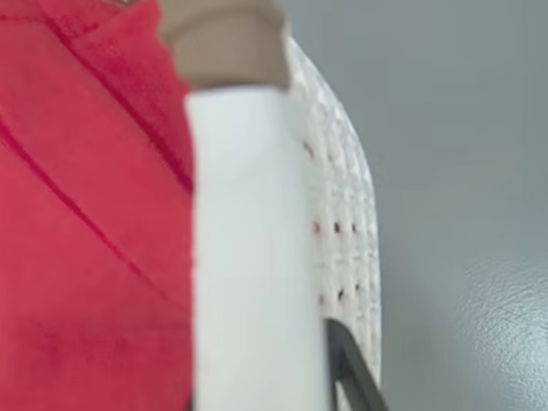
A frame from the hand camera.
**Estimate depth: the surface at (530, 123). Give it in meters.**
0.383 m.

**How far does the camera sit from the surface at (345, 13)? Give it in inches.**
Looks like 16.9 in.

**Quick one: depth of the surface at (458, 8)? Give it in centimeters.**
40.8 cm, roughly.

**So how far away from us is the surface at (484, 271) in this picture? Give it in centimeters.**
37.5 cm or so.

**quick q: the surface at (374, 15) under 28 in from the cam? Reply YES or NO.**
YES

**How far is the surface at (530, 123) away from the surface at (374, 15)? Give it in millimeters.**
Roughly 114 mm in a straight line.

